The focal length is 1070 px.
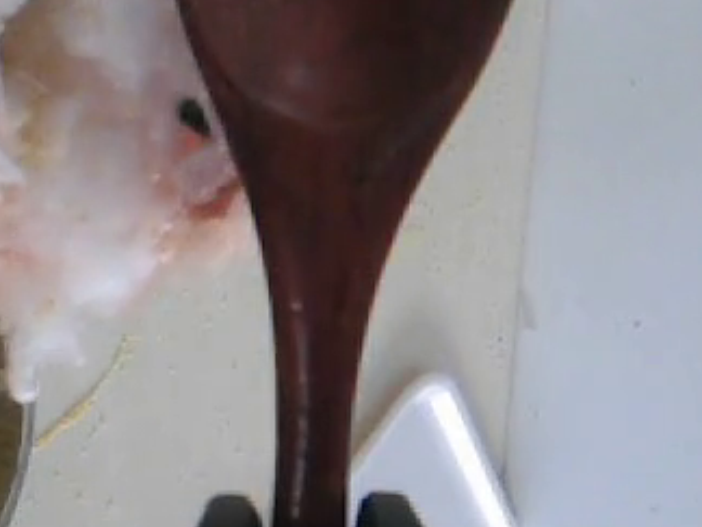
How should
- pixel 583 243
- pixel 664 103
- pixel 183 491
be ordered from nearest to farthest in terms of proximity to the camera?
1. pixel 183 491
2. pixel 664 103
3. pixel 583 243

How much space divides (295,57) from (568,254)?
46.5cm

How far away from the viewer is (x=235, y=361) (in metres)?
0.407

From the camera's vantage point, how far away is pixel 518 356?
589mm

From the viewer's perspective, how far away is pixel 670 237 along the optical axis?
51.0 cm

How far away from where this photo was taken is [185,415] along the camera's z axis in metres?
0.394

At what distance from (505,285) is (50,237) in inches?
16.48

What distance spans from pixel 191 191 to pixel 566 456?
46.7cm

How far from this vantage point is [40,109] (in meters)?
0.145

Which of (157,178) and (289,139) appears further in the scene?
(157,178)

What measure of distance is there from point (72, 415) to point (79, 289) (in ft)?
0.669

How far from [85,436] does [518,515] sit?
0.335 meters

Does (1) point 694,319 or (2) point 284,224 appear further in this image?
(1) point 694,319

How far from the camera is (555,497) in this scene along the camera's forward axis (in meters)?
0.601

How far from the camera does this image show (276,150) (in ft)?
0.336

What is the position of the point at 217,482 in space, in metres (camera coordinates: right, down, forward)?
(-0.053, 0.086, 0.418)

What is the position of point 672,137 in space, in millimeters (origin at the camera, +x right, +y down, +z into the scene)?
(146, -57, 496)

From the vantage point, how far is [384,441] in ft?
1.611

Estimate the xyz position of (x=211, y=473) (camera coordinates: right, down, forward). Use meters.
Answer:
(-0.055, 0.082, 0.413)

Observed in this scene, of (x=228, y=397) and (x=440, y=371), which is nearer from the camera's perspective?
(x=228, y=397)

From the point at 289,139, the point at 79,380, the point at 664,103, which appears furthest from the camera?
the point at 664,103

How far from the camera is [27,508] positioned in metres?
0.347

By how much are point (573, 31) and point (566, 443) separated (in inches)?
8.64
